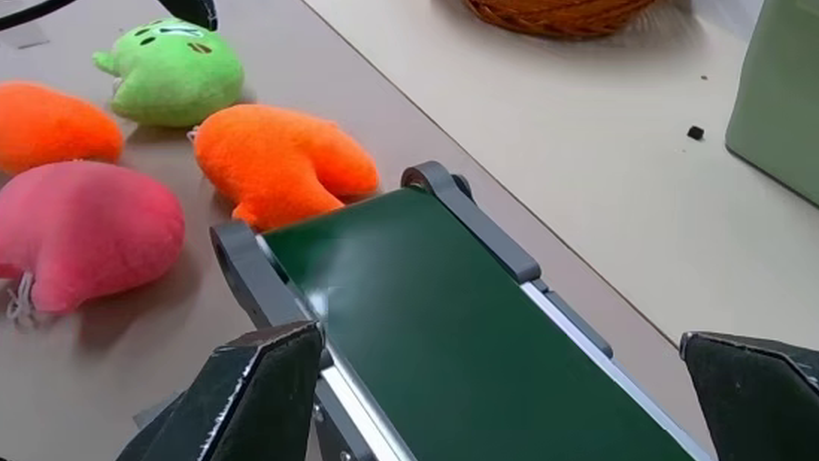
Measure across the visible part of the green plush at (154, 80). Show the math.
Actual span: about 8.8 cm
Opposite edges: (111, 98), (232, 49)
Apparent span = sqrt((232 - 111)^2 + (98 - 49)^2) = 131 px
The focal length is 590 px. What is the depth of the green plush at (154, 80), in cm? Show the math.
Distance from the camera = focal length * actual span / apparent span = 590 * 8.8 / 131 = 39.6 cm
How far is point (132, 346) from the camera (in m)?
0.292
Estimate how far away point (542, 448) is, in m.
0.210
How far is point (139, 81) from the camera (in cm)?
37.7
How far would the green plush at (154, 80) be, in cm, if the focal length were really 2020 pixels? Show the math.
Distance from the camera = focal length * actual span / apparent span = 2020 * 8.8 / 131 = 135.7 cm
